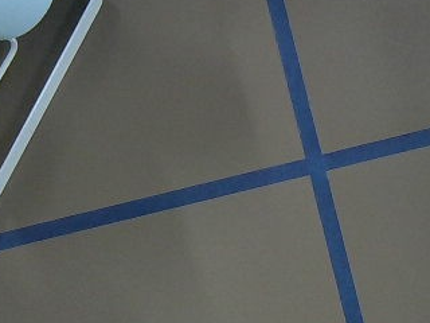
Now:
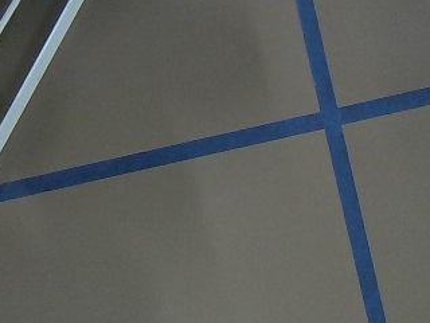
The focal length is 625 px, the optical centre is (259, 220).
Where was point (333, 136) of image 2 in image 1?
[319, 181]
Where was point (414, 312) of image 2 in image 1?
out of view
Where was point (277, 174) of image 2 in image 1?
[265, 219]
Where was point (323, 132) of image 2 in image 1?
[308, 178]
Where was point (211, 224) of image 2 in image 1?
[201, 268]
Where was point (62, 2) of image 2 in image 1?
[54, 56]
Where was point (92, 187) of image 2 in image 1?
[85, 235]
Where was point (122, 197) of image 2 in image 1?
[115, 244]
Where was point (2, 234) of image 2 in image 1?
out of view
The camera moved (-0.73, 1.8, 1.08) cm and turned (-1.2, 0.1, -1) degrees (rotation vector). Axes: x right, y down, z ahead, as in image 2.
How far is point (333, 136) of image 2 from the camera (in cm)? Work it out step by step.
Same point in image 1: (319, 181)
Lens distortion: small
Without the rotation = (319, 181) rotated by (1.2, -0.1, 1) degrees = (319, 169)
Shift in y = 169 − 136 = 33 px
Pixels from centre = 169 − 220 = -51 px
Depth = (focal length × move down − pixels from centre × move ahead) ÷ shift = (625 × 1.8 − (-51) × 1.08) ÷ 33 = (1125 − (-55.08)) ÷ 33 = 1180.08 ÷ 33 = 35.8 cm
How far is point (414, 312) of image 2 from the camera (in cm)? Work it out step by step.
Same point in image 1: out of view, so can't triangulate
Depth by eye ≈ 35.6 cm
